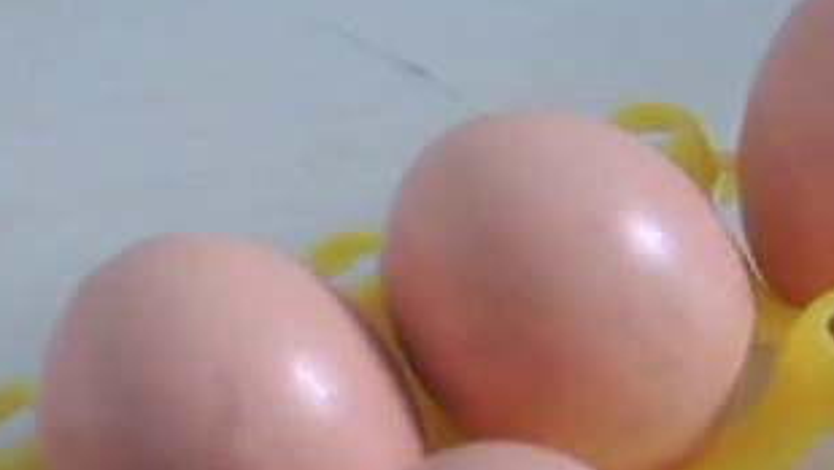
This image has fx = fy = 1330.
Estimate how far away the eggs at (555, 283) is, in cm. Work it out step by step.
Real size ≈ 4.7 cm
Opposite edges: (387, 232), (750, 344)
Apparent size = √((750 - 387)² + (344 - 232)²) = 380 px
Distance = focal length · real size / apparent size = 1330 · 4.7 / 380 = 16.4 cm
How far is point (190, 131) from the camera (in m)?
0.267
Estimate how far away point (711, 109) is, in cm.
26.2
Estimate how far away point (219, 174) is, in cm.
25.8
